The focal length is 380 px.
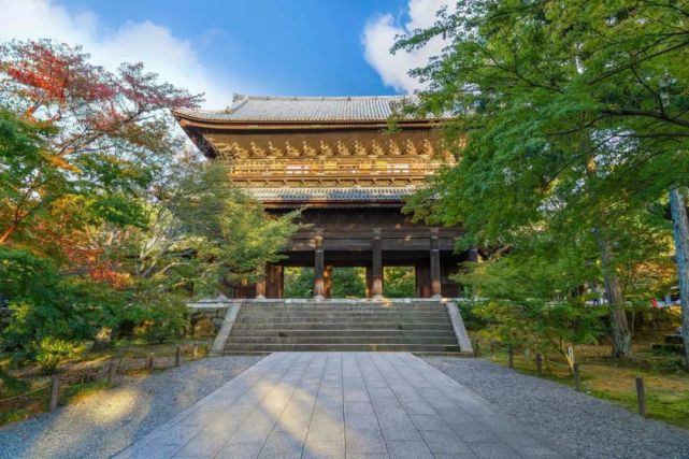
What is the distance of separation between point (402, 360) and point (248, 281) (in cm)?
754

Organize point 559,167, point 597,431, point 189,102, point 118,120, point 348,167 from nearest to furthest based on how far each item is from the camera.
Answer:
1. point 559,167
2. point 597,431
3. point 118,120
4. point 189,102
5. point 348,167

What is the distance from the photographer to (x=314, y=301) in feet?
44.1

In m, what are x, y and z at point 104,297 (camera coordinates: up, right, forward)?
(-1.04, -3.67, 5.74)

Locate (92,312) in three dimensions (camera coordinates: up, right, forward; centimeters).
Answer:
(-120, -365, 544)

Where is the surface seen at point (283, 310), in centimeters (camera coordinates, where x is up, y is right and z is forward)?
(-272, -207, 1266)

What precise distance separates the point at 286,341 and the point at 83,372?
196 inches

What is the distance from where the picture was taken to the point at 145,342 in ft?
38.5

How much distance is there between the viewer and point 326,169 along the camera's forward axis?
16.6 meters

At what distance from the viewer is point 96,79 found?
5992 mm

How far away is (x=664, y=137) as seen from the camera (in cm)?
341

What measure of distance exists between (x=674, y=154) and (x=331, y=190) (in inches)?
500

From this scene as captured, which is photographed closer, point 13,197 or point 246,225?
point 13,197

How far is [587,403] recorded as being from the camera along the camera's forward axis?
5188mm

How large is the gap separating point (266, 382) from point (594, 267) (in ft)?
21.1

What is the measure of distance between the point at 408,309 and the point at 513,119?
10.3 m

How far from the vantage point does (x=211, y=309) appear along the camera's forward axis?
1304 cm

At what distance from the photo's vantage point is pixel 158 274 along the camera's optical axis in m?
8.94

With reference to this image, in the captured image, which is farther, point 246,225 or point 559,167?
point 246,225

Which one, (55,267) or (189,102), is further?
(189,102)

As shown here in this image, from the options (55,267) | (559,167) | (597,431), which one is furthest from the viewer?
(55,267)

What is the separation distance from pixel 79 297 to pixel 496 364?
8.18 m

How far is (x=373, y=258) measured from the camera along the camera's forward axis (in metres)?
15.2
